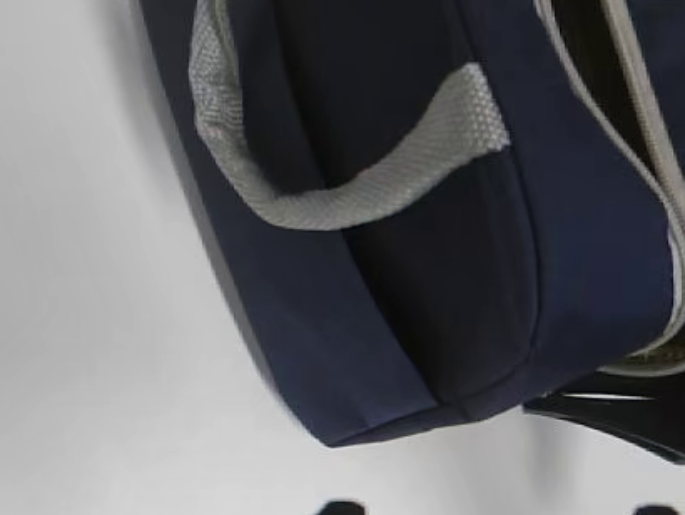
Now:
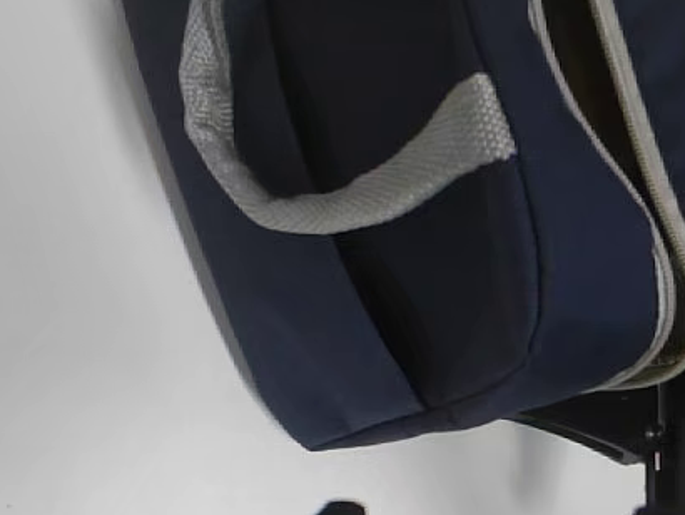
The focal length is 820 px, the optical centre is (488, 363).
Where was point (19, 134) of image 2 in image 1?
[35, 132]
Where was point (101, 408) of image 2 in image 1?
[119, 406]
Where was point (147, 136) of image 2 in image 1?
[163, 132]
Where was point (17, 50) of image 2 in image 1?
[33, 48]
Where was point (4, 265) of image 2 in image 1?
[21, 263]
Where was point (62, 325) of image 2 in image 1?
[80, 322]
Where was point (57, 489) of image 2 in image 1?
[76, 486]
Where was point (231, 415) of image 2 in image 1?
[248, 412]
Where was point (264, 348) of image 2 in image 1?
[281, 345]
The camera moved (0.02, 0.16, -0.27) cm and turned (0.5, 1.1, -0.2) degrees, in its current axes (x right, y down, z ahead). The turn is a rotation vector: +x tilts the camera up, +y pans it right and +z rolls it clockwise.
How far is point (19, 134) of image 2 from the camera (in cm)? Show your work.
In image 1: (35, 132)
Lens distortion: small
Corrected for the turn = (35, 132) rotated by (-0.5, -1.1, 0.2) degrees = (16, 136)
Parallax in x = 16 - 19 = -3 px, too small to triangulate
Depth ≈ 34.8 cm
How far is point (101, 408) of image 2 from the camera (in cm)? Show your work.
In image 1: (119, 406)
Lens distortion: small
Corrected for the turn = (119, 406) rotated by (-0.5, -1.1, 0.2) degrees = (100, 412)
Parallax in y = 412 - 408 = 4 px, too small to triangulate
Depth ≈ 34.6 cm
